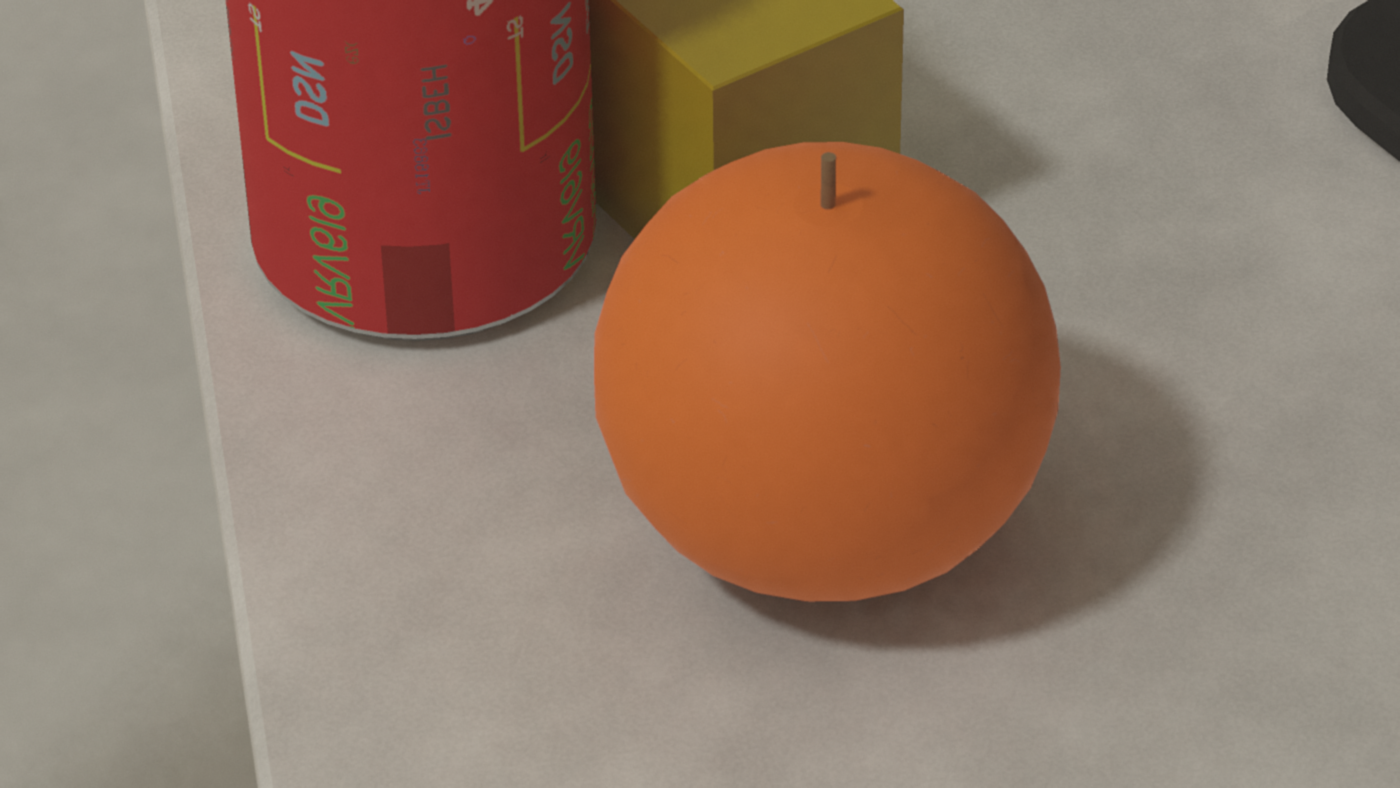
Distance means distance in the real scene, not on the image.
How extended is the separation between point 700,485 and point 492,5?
3.93 inches

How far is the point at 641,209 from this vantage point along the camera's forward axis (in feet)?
2.628

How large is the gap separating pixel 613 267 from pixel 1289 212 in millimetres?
131

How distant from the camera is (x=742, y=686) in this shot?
72.0cm

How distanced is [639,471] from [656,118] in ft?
0.320

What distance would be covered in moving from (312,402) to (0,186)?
3.489 feet

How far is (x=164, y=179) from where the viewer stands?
1813 millimetres

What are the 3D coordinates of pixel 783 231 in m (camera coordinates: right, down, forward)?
(0.014, -0.027, 0.696)

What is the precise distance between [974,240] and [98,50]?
122.7cm

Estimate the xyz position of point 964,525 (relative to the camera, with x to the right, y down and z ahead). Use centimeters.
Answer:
(4.4, 2.2, 70.4)

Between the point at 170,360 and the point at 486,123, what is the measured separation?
3.240 feet

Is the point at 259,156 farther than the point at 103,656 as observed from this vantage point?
No

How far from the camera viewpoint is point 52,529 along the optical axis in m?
1.650

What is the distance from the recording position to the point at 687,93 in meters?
0.765

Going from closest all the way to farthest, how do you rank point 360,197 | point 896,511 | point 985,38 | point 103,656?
point 896,511
point 360,197
point 985,38
point 103,656

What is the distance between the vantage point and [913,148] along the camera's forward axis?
2.723 ft

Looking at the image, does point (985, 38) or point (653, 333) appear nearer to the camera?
point (653, 333)

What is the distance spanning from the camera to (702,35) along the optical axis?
76.8 centimetres

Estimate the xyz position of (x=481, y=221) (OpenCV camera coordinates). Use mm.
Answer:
(-40, -31, 768)

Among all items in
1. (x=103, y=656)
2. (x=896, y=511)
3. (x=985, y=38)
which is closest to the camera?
(x=896, y=511)

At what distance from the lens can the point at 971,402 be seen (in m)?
0.692

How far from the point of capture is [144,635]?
1605mm
